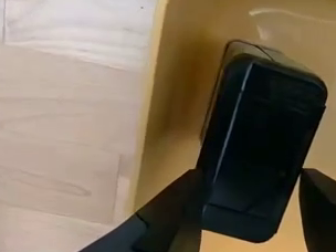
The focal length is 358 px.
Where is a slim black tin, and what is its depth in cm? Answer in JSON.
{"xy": [261, 146], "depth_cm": 10.6}
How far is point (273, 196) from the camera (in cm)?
11.1
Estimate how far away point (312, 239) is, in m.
0.092
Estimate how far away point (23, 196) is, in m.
0.204
